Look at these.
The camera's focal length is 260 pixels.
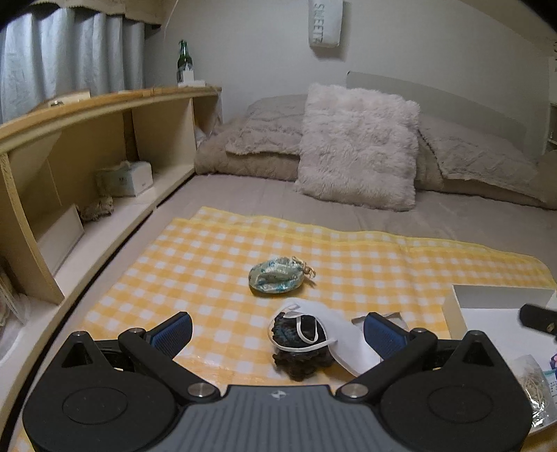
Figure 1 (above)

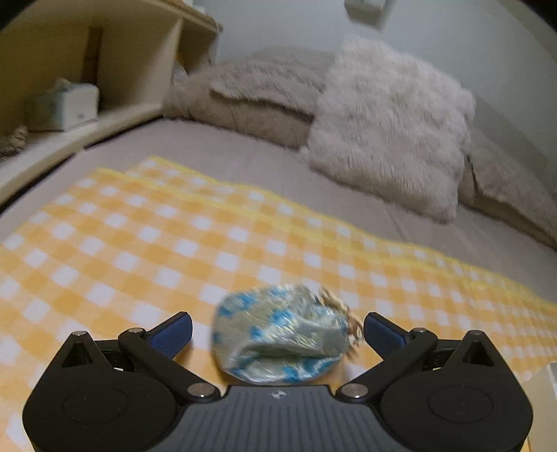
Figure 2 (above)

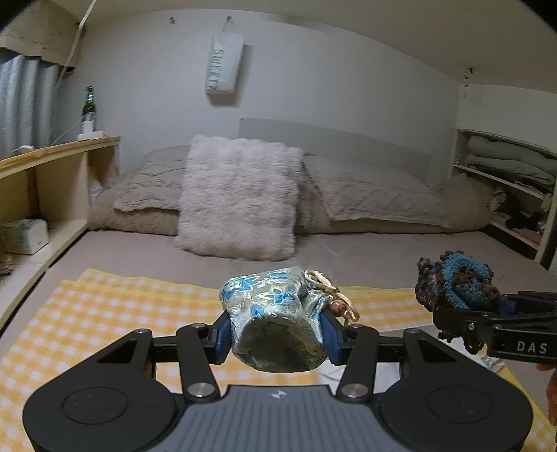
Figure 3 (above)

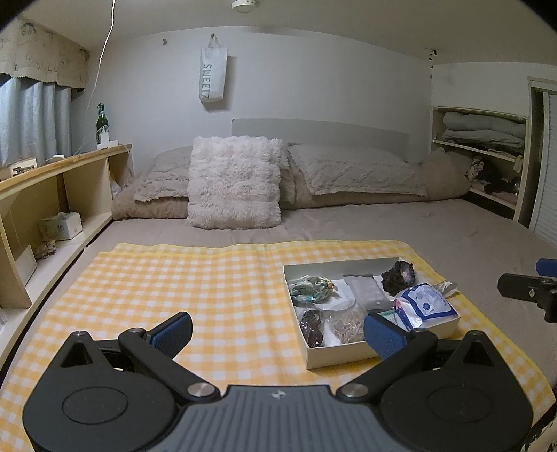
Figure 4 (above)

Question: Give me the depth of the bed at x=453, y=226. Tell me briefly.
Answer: Estimated at 97.4cm.

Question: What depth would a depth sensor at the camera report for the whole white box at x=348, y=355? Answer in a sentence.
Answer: I'd say 37.8cm.

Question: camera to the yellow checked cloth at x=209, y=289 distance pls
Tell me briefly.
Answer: 59.8cm or so.

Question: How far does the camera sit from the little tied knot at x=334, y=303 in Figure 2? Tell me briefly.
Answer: About 17.4cm.

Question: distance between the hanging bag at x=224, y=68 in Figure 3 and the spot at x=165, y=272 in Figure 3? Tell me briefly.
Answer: Straight line: 83.2cm.

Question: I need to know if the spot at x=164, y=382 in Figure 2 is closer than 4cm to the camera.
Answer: No

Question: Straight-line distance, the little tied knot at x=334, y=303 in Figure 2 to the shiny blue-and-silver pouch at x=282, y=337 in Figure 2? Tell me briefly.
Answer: Somewhere around 5.5cm.

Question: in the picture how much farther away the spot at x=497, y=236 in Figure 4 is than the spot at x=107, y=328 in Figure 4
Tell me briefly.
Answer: by 46.1cm

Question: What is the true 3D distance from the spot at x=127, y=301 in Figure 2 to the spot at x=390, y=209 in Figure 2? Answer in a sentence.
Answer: I get 42.9cm.

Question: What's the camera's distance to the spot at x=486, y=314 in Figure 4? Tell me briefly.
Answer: 46.2cm from the camera.

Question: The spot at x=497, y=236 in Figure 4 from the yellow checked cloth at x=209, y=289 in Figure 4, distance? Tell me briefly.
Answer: Around 121.1cm.

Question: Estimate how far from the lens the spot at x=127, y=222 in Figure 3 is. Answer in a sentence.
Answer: The camera is 75.0cm from the spot at x=127, y=222 in Figure 3.

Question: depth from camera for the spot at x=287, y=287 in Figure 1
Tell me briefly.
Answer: Depth: 39.5cm.

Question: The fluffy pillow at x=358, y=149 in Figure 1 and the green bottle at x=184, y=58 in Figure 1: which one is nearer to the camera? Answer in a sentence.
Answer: The closer one is the fluffy pillow.

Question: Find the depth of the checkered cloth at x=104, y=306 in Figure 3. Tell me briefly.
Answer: Roughly 44.4cm.

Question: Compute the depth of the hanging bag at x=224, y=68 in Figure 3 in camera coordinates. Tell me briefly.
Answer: Estimated at 83.8cm.

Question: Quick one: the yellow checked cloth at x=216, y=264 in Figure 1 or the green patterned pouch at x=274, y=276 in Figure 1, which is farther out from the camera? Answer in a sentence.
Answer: It's the yellow checked cloth.

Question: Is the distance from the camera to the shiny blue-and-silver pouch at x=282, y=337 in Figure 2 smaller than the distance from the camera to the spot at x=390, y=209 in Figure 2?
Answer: Yes

